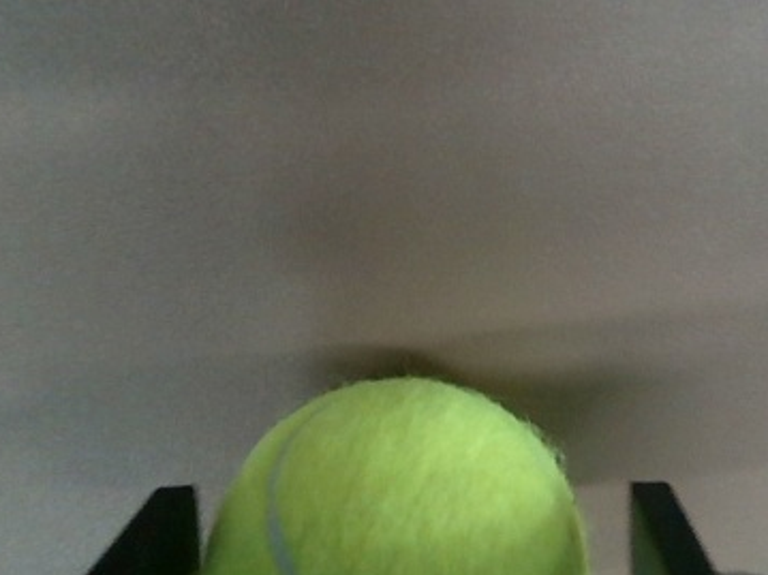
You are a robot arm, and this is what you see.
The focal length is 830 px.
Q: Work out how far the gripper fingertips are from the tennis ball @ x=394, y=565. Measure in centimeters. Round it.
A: The gap is 5 centimeters.
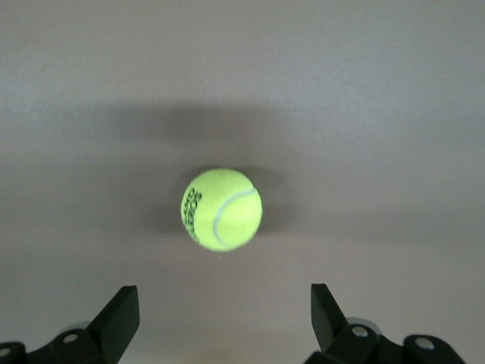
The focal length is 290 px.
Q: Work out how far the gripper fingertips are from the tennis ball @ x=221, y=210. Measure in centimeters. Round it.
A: The gap is 6 centimeters.
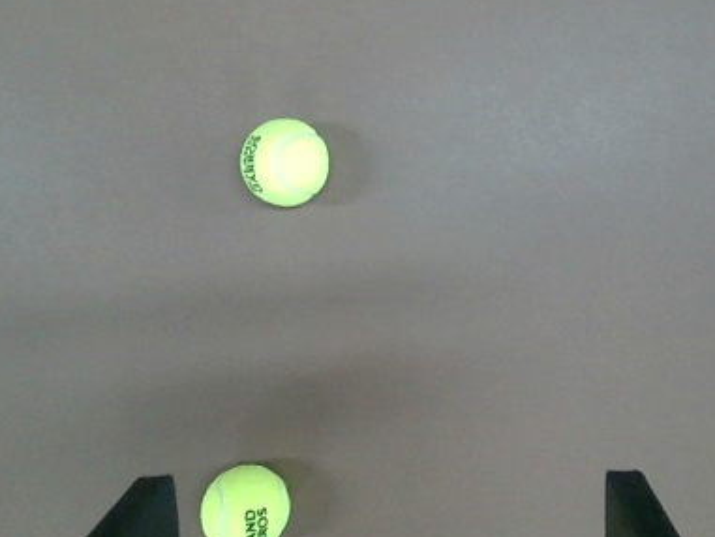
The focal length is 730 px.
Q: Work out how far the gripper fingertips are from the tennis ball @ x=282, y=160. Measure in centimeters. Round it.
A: The gap is 40 centimeters.
